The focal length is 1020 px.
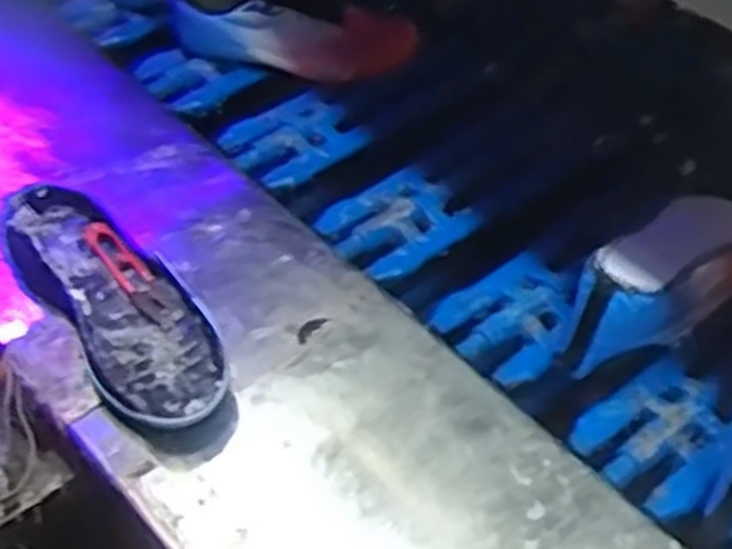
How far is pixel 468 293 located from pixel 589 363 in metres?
0.123

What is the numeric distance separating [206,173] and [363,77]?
8.08 inches

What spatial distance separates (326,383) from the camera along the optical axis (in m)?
0.720

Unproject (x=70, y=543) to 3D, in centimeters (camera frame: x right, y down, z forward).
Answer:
(-22.2, 20.3, 77.0)

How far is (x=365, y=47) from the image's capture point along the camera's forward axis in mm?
983

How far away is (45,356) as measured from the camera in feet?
2.424

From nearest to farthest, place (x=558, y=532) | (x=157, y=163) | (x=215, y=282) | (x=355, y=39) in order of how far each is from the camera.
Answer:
(x=558, y=532), (x=215, y=282), (x=157, y=163), (x=355, y=39)

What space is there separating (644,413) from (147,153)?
463 mm

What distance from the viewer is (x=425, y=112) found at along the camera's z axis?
96.5 centimetres

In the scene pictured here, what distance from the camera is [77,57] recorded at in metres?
1.069

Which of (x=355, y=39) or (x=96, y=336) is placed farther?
(x=355, y=39)

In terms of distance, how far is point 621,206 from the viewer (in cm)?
87.1

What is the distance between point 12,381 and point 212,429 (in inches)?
6.17

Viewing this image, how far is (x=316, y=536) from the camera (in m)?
0.641

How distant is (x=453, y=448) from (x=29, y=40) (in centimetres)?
71.1

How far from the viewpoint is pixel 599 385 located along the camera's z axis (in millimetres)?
755

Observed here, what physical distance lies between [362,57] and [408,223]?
0.204m

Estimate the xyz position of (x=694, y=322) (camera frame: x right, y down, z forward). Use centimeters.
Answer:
(24.7, 3.6, 76.8)

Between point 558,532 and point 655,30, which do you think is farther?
point 655,30

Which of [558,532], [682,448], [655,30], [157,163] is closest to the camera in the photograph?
[558,532]

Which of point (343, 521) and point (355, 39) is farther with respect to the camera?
point (355, 39)

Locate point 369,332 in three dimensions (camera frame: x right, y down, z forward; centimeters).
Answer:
(0.3, 4.2, 74.6)

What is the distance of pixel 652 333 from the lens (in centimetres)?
72.4
